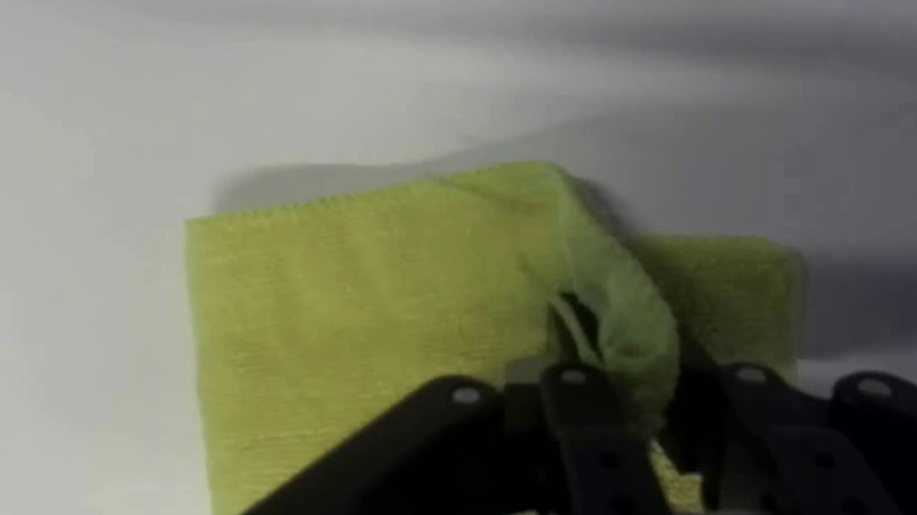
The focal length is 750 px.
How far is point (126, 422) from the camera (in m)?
0.205
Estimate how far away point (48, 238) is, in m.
0.205
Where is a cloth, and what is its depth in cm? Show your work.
Position in the image: (377, 290)
Edge pixels: (198, 374), (803, 266)
Span in pixels = sqrt((803 - 198)^2 + (374 - 266)^2) = 615 px
Actual span ≈ 14.3 cm
Depth = focal length * actual span / span in pixels = 750 * 14.3 / 615 = 17.4 cm
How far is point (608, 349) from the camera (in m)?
0.148
